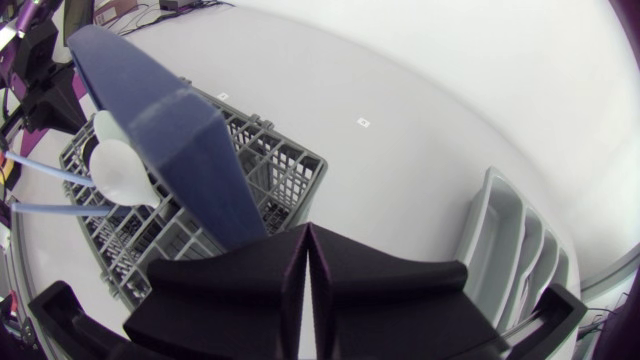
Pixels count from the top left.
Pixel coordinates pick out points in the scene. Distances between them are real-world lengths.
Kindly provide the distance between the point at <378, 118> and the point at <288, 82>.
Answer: About 6.7 inches, straight-line.
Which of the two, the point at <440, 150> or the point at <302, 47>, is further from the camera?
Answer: The point at <302, 47> is more distant.
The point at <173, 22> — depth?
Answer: It's about 22.7 inches away.
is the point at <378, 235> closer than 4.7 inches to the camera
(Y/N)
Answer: N.
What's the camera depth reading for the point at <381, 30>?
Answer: 18.5 inches, roughly.
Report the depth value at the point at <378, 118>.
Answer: I'd say 14.2 inches.
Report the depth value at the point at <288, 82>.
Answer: Approximately 15.2 inches.
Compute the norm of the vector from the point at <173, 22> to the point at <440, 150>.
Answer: Roughly 35.3 inches in a straight line.
